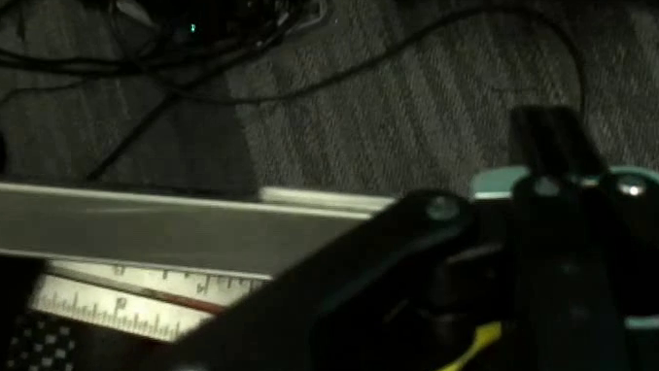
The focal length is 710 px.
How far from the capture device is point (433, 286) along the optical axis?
114mm

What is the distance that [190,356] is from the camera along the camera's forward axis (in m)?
0.090

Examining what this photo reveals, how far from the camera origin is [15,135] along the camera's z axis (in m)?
1.379

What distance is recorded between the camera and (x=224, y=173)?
122.7 cm

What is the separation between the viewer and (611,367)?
75mm

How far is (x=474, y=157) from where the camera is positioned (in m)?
1.076

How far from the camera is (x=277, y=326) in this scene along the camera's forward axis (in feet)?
0.308

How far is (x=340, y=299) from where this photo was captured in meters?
0.099
